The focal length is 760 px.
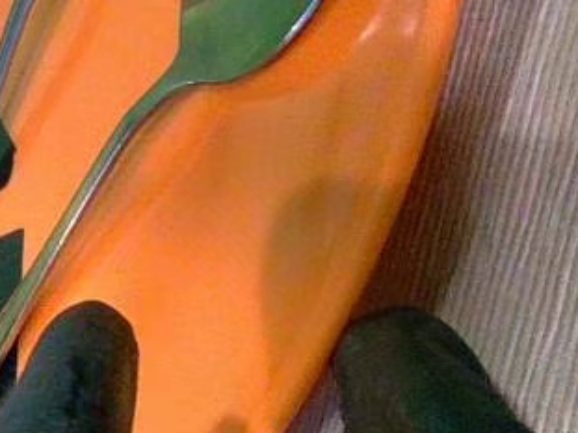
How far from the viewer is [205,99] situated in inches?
5.37

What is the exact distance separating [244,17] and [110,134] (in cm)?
5.0

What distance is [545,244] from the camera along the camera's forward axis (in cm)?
9.9

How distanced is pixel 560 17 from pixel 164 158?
71mm

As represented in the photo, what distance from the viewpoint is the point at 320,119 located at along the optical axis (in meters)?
0.116

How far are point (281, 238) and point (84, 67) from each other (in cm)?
8.7

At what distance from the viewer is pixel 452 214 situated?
105 millimetres

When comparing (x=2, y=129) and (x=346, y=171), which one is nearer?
(x=346, y=171)

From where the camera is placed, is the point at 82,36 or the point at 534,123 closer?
the point at 534,123

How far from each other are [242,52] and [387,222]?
0.041m

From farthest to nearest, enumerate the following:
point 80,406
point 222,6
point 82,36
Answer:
point 82,36 → point 222,6 → point 80,406

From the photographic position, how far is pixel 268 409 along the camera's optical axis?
0.108m

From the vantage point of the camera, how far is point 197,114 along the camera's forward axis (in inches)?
5.40

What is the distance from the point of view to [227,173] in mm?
129

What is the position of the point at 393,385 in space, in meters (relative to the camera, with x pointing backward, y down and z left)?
(-0.088, 0.020, -0.012)

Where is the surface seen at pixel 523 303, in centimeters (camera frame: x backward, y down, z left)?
(-9.8, 1.1, -2.9)

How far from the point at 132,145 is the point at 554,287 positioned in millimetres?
86

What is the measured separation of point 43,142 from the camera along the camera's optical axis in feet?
0.595

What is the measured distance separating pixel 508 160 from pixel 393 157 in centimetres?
1.5

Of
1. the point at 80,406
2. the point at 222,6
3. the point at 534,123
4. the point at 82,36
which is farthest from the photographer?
the point at 82,36

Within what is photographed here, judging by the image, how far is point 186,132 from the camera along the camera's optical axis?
0.457ft

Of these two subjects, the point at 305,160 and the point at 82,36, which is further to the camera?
the point at 82,36

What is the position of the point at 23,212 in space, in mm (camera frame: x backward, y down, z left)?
(-178, -1, 66)
